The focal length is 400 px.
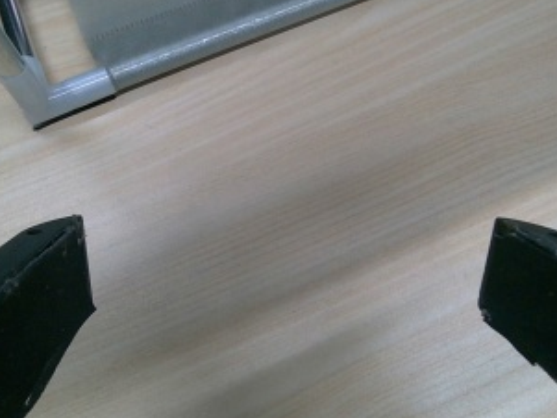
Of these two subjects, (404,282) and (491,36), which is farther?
(491,36)

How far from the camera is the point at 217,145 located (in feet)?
0.511

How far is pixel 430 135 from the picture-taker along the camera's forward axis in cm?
16.2

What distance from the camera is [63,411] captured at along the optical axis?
11.9 centimetres

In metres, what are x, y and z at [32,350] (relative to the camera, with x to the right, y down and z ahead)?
(-0.043, 0.025, 0.066)

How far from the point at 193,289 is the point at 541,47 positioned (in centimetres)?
17.9

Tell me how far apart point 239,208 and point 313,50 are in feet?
0.259

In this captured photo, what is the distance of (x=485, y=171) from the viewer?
158 millimetres

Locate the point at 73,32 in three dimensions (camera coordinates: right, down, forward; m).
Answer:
(-0.091, -0.079, 0.171)

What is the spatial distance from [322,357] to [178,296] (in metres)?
0.051

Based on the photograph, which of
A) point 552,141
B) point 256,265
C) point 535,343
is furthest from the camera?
point 552,141

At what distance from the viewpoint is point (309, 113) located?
163 mm

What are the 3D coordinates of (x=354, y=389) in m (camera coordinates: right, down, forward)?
(0.023, 0.056, 0.127)

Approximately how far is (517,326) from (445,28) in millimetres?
145

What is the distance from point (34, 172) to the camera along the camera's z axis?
147 mm

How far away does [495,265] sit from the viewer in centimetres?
8.9

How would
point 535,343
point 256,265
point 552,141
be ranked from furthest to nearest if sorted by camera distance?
1. point 552,141
2. point 256,265
3. point 535,343

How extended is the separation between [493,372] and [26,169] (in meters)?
0.179

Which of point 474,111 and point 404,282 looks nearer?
point 404,282

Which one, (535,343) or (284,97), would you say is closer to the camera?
(535,343)

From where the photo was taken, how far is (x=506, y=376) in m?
0.132

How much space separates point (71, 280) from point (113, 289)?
0.058 metres

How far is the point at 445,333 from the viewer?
13.5 cm
